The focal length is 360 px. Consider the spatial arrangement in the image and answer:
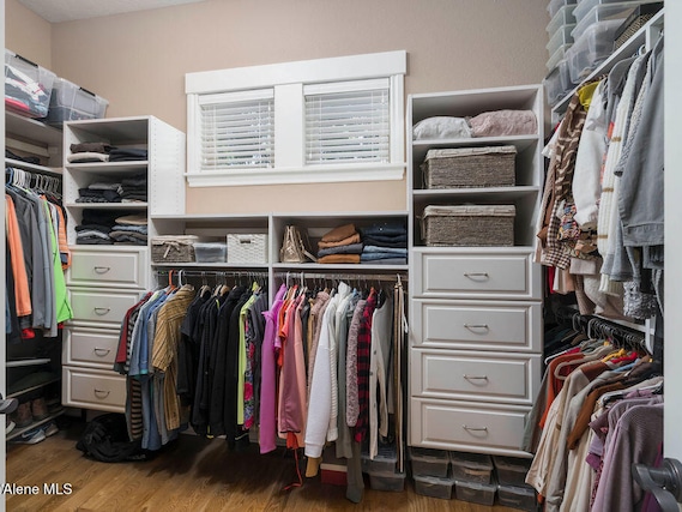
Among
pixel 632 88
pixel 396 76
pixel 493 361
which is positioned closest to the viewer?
pixel 632 88

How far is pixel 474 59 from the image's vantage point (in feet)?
7.45

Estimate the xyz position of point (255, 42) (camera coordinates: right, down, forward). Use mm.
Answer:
(-603, -1504, 2489)

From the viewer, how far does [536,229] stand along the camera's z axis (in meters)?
1.72

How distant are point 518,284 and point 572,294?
0.41m

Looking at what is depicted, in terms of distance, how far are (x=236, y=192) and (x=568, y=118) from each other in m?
1.99

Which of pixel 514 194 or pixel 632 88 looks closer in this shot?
pixel 632 88

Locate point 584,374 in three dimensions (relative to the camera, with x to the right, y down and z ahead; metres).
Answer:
(0.93, 0.46, 1.40)

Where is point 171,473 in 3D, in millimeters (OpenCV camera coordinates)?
(-996, 1276, 2060)

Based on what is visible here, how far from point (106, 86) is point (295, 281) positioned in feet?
7.10

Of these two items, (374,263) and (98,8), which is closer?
(374,263)

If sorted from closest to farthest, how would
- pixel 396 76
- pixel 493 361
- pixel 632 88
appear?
pixel 632 88, pixel 493 361, pixel 396 76

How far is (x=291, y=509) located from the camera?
180 cm

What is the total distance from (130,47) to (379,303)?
2.68m

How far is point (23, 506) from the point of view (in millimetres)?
1756

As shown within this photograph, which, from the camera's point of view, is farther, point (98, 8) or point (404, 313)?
point (98, 8)

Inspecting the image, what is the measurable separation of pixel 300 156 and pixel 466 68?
120 centimetres

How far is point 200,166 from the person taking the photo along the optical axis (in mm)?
2596

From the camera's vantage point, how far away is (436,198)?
2.14 metres

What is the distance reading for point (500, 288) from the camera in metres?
1.81

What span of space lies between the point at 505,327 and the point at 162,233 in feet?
7.03

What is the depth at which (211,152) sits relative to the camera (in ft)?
8.59

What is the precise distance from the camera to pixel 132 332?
1.96 meters
